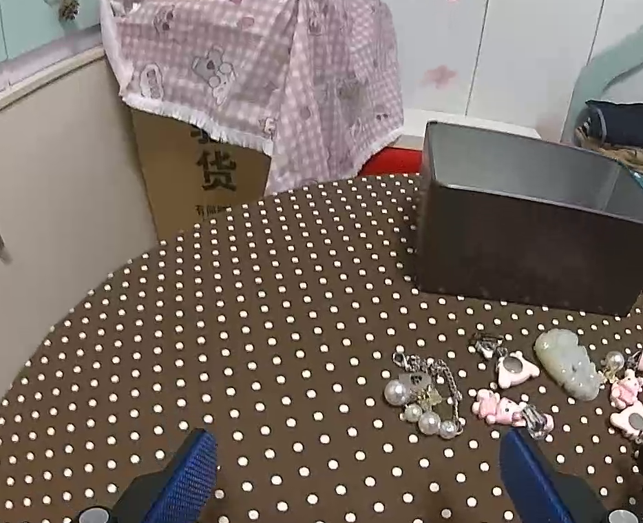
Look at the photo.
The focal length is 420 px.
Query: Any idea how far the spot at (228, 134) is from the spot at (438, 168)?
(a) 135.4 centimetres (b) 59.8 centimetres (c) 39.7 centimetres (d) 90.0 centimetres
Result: b
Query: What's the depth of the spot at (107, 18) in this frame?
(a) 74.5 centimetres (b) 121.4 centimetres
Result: a
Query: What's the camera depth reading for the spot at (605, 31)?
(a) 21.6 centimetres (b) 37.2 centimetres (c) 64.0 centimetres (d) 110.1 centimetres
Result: d
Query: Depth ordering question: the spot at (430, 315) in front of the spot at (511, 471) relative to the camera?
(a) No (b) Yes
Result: a
